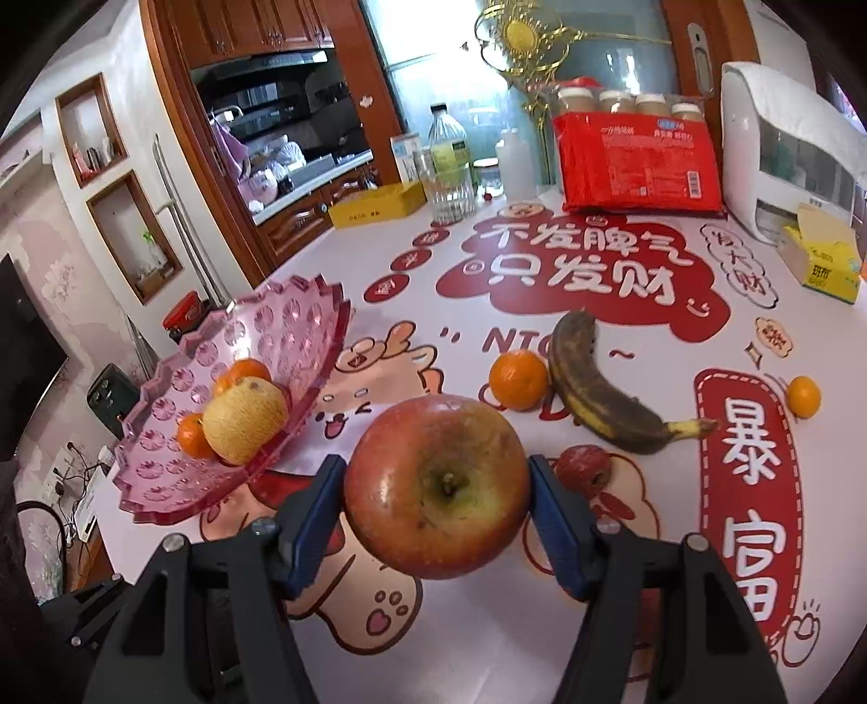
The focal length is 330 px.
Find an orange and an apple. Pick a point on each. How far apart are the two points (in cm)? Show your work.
Orange: pixel (519, 375), depth ≈ 20.4 cm
Apple: pixel (438, 473), depth ≈ 10.0 cm
Difference in the image plane ≈ 6.0 cm
Depth difference = 20.4 - 10.0 = 10.4 cm
Total distance = sqrt(difference in the image plane^2 + depth difference^2) = sqrt(6.0^2 + 10.4^2) = 12.0 cm
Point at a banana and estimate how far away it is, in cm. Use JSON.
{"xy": [612, 414], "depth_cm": 17.1}
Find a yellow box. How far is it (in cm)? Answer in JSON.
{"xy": [395, 201], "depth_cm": 55.2}
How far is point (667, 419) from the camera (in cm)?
18.3
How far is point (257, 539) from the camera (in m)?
0.07
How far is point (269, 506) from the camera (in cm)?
21.3
